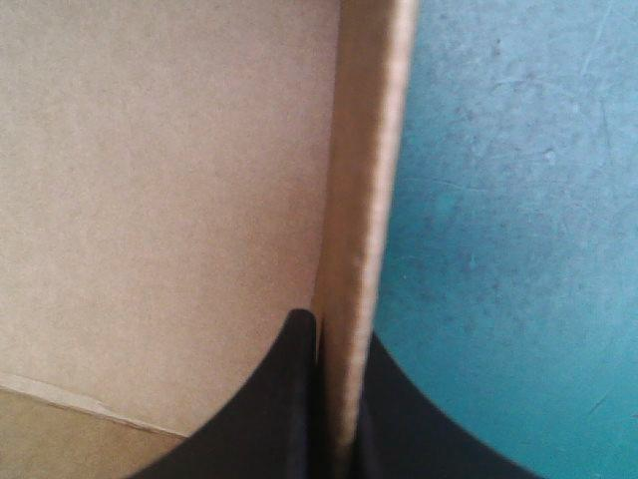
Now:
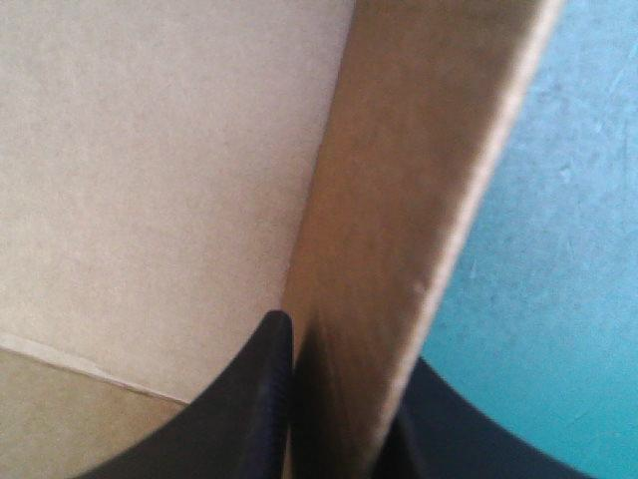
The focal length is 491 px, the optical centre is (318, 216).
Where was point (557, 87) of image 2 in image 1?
[530, 75]
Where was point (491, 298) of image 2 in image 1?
[493, 287]
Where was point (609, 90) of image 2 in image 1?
[580, 70]
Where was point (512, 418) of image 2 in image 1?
[530, 410]
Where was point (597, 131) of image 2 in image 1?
[575, 111]
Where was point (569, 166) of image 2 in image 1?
[553, 148]
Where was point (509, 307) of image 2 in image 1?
[512, 294]
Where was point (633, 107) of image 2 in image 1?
[606, 84]
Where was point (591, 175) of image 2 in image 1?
[575, 154]
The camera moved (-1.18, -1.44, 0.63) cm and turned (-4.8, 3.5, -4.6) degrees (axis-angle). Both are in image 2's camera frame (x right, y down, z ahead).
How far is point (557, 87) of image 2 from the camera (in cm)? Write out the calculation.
Same point in image 1: (530, 75)
Lens distortion: small
With the camera's turn undone = (530, 75) rotated by (4.8, -3.5, 4.6) degrees = (512, 50)
Shift in x = 512 − 557 = -45 px
Pixels from centre = 512 − 318 = 194 px
Depth = (focal length × move right − pixels from centre × move ahead) / shift = (491 × (-1.18) − 194 × 0.63) / (-45) = (-579.38 − 122.22) / (-45) = -701.6 / (-45) = 15.6 cm
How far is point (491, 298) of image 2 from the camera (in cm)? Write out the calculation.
Same point in image 1: (493, 287)
Lens distortion: small
With the camera's turn undone = (493, 287) rotated by (4.8, -3.5, 4.6) degrees = (454, 257)
Shift in y = 257 − 298 = -41 px
Pixels from centre = 257 − 216 = 41 px
Depth = (focal length × move down − pixels from centre × move ahead) / shift = (491 × (-1.44) − 41 × 0.63) / (-41) = (-707.04 − 25.83) / (-41) = -732.87 / (-41) = 17.9 cm
